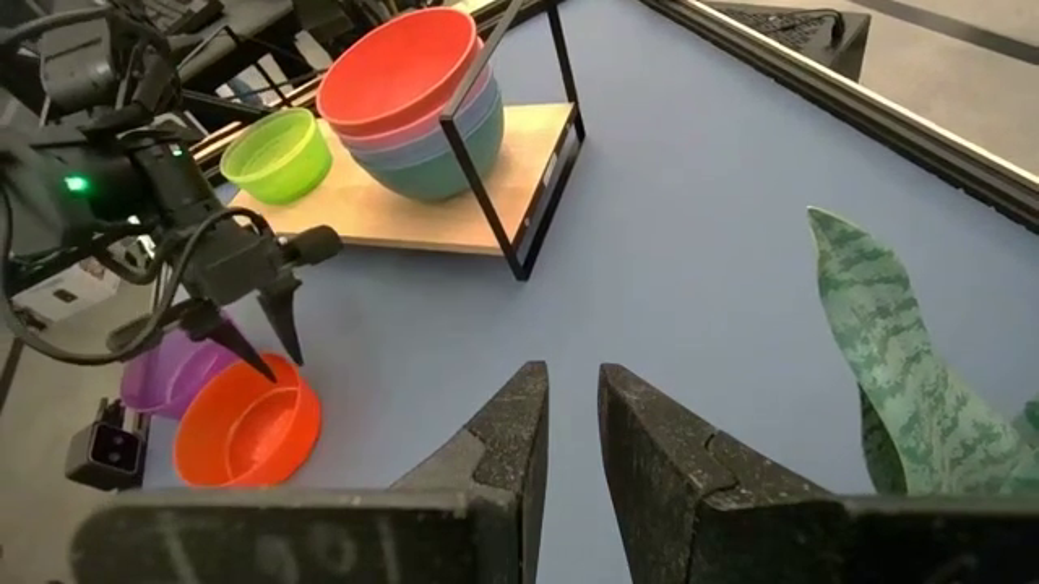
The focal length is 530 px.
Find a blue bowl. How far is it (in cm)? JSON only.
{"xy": [427, 180], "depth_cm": 44.6}
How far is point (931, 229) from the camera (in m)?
0.379
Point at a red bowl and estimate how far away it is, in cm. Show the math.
Position in the image: (392, 80)
Edges: (323, 116), (475, 29)
Apparent size = sqrt((475 - 323)^2 + (116 - 29)^2) = 175 px
Physical size ≈ 14.2 cm
Distance from the camera = focal length * physical size / apparent size = 530 * 14.2 / 175 = 43.0 cm
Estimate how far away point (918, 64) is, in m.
1.648
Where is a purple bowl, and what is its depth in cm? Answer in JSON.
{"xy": [168, 373], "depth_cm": 53.9}
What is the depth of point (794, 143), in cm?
46.7
